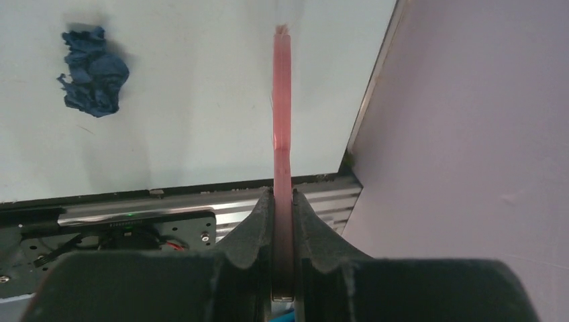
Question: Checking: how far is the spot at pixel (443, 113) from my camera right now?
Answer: 299 millimetres

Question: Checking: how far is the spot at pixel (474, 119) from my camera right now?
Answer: 269 millimetres

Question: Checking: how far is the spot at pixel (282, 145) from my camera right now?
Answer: 149 millimetres

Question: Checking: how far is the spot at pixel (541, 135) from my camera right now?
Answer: 222 millimetres

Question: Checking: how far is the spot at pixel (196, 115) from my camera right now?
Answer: 282 millimetres

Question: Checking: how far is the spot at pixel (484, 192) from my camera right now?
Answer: 268 millimetres

